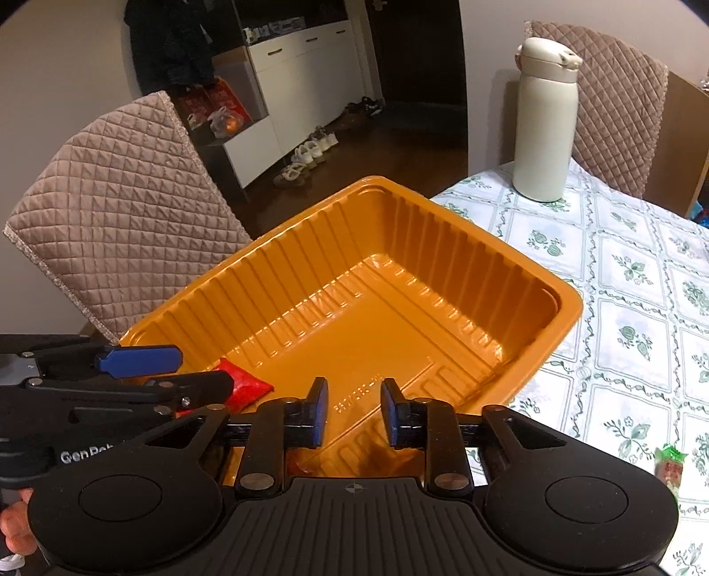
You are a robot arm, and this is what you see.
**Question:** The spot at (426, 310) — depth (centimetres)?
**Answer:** Its depth is about 26.3 centimetres.

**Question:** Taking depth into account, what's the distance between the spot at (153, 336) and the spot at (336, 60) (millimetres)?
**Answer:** Best guess: 2605 millimetres.

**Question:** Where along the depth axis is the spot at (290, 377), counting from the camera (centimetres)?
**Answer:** Estimated at 24.7 centimetres.

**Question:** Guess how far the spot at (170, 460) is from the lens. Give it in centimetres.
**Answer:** The spot at (170, 460) sits about 5.8 centimetres away.

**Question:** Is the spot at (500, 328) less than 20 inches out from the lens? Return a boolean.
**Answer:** True

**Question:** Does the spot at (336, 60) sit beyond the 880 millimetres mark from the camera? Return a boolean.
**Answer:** True

